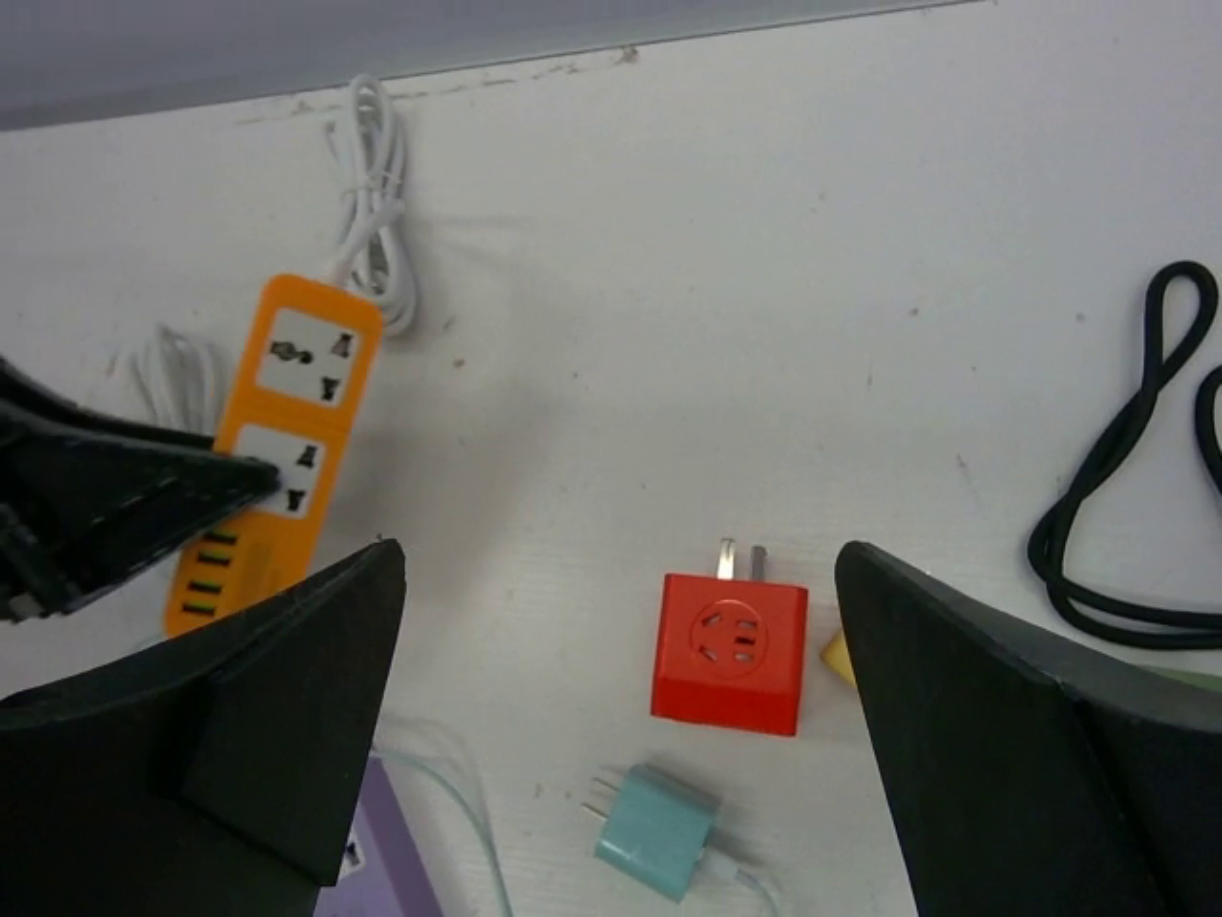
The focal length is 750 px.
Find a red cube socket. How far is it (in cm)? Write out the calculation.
Pixel: (732, 635)
Endpoints: (659, 626), (805, 643)
Span in pixels = √((805 − 659)² + (643 − 626)²) = 147 px
Actual span ≈ 5.9 cm
Distance from the camera = focal length × actual span ÷ span in pixels = 750 × 5.9 ÷ 147 = 30.1 cm
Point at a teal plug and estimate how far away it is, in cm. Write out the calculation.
Pixel: (659, 820)
Endpoints: (625, 871), (672, 777)
Span in pixels = √((672 − 625)² + (871 − 777)²) = 105 px
Actual span ≈ 4.3 cm
Distance from the camera = focal length × actual span ÷ span in pixels = 750 × 4.3 ÷ 105 = 30.7 cm
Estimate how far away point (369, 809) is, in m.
0.359
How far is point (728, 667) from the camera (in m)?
0.298
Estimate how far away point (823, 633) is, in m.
0.349
